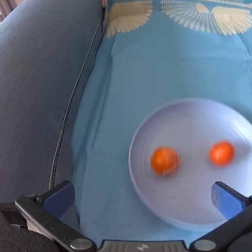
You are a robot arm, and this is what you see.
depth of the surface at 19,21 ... 29.9 cm.
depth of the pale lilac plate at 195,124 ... 31.1 cm.
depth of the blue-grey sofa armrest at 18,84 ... 23.6 cm.
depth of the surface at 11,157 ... 20.1 cm.
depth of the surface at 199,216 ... 23.7 cm.
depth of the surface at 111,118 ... 33.8 cm.
